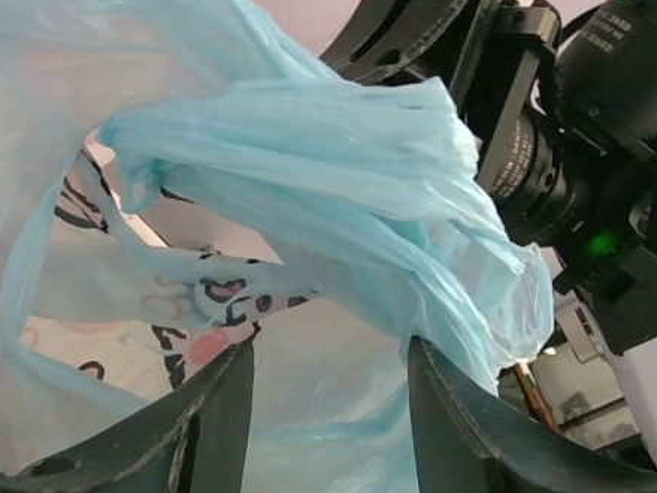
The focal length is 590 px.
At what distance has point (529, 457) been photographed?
0.258 ft

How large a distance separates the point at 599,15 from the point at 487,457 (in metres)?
0.24

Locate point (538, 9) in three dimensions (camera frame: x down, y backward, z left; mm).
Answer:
(-77, -195, -69)

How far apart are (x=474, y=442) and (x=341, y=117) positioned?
0.274 ft

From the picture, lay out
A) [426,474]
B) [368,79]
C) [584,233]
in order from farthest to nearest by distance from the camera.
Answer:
[584,233]
[368,79]
[426,474]

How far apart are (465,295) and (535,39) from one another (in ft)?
0.34

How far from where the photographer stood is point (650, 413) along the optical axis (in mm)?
351

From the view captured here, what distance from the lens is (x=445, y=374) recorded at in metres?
0.12

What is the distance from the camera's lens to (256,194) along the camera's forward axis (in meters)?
0.15

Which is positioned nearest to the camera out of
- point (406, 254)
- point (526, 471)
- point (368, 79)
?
point (526, 471)

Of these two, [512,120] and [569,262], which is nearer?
[512,120]

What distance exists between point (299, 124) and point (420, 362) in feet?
0.20

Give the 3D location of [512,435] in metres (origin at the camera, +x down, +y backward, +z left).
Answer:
(0.029, -0.088, -0.028)

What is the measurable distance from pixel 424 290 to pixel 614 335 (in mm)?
216

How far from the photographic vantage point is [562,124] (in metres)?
0.26

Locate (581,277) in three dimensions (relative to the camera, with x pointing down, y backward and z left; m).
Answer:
(0.016, -0.294, -0.128)

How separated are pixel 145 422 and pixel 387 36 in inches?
6.02

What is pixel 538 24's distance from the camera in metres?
0.19

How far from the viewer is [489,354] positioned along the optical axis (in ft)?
0.46

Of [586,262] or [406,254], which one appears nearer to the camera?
[406,254]

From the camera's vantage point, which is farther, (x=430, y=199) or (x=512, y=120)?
(x=512, y=120)

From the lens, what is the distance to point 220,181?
0.489 feet

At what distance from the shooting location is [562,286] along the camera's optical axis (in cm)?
30.6
